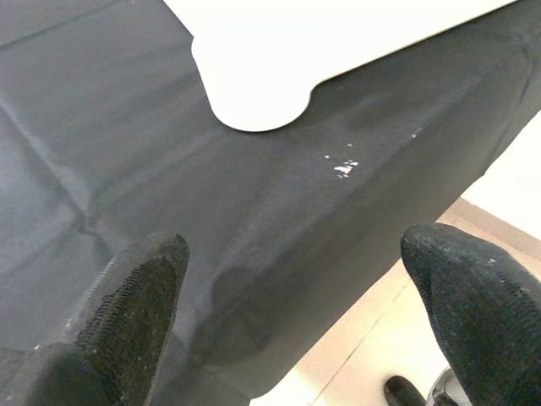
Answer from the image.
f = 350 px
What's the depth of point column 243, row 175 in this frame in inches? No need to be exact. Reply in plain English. The camera sees point column 243, row 175 at a depth of 7in.
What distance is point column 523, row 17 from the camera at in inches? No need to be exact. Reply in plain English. From the viewpoint of this photo, point column 523, row 17 is 10in away.
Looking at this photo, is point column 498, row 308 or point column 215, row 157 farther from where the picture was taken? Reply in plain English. Out of point column 498, row 308 and point column 215, row 157, the one further from the camera is point column 215, row 157.
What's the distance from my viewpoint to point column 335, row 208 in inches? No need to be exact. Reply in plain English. Seen from the camera, point column 335, row 208 lies at a depth of 7in.
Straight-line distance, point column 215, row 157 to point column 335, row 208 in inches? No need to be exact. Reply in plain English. The straight-line distance between point column 215, row 157 and point column 335, row 208 is 3in.
